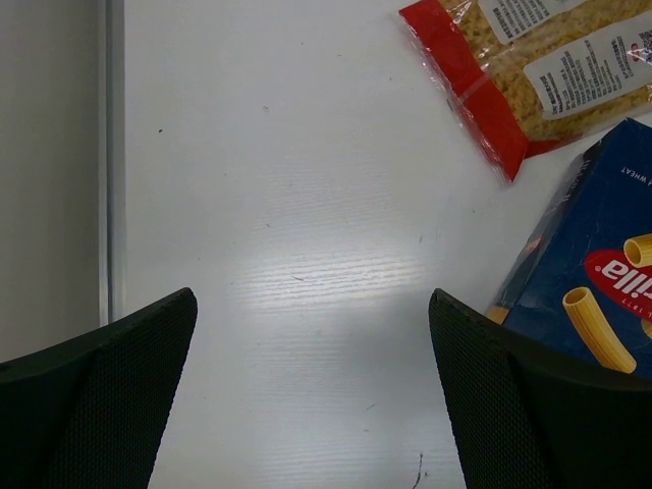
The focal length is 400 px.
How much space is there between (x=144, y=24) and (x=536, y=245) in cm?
44.5

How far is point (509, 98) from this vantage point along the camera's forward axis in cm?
31.4

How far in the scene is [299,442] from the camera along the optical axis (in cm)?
34.7

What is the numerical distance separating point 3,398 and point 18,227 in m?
0.390

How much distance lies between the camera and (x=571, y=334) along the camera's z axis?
25.8cm

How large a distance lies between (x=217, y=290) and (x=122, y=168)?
0.167 meters

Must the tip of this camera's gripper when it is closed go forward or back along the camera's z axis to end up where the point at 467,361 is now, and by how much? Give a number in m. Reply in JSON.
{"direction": "back", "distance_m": 0.043}

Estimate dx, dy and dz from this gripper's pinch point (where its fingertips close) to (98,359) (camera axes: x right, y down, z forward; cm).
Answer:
(-4.3, 0.7, -6.4)

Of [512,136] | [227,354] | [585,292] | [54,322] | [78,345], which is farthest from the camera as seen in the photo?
[54,322]

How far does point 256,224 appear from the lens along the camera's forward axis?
0.378 meters

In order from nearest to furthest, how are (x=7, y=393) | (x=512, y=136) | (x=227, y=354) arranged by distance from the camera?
(x=7, y=393) → (x=512, y=136) → (x=227, y=354)

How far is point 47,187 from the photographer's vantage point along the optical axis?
404 mm

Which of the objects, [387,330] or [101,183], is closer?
[387,330]

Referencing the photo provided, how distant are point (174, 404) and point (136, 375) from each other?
30.6 centimetres

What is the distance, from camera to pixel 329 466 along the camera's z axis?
1.117ft

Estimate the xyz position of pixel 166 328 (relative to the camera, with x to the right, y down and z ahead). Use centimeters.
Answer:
(-4.8, 2.4, 12.1)

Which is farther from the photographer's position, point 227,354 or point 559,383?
point 227,354

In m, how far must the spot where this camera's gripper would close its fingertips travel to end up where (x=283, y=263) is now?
0.222

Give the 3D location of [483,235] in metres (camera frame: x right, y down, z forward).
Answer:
(0.135, -0.011, 0.341)

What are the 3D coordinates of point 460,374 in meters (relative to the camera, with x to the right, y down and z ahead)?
(0.038, 0.035, 0.111)

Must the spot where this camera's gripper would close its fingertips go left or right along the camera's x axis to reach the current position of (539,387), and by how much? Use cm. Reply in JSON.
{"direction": "right", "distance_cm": 4.4}

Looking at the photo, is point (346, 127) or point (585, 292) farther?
point (346, 127)

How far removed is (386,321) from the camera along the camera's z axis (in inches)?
13.65

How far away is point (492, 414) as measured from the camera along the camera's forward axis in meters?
0.090

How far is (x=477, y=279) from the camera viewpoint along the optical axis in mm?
338

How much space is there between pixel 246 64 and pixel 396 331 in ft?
0.975

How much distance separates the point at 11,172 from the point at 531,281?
449mm
